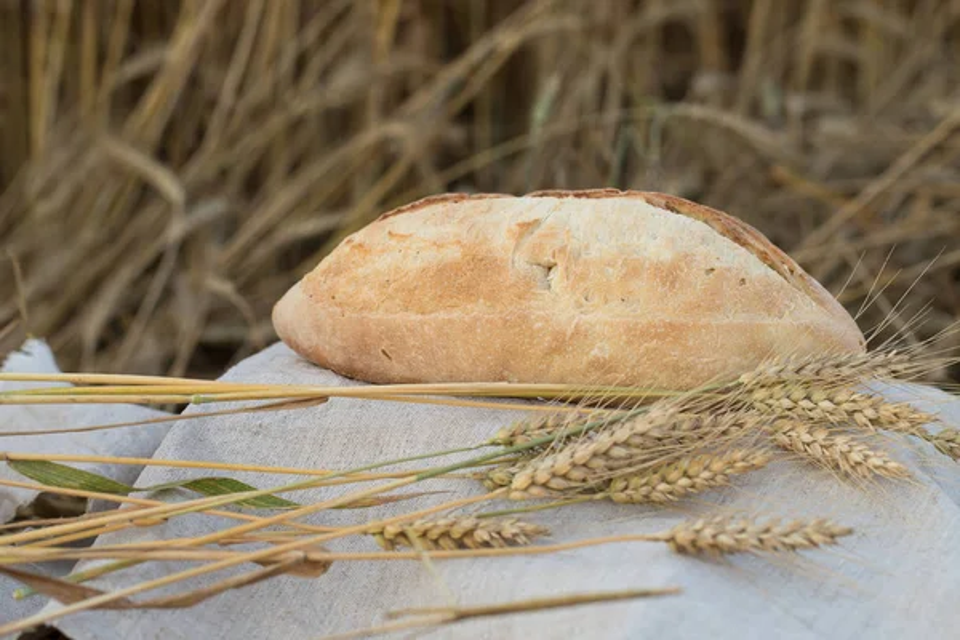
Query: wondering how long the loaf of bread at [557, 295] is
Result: Probably 21.9 cm.
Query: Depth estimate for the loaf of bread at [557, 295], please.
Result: The depth is 67.4 cm.
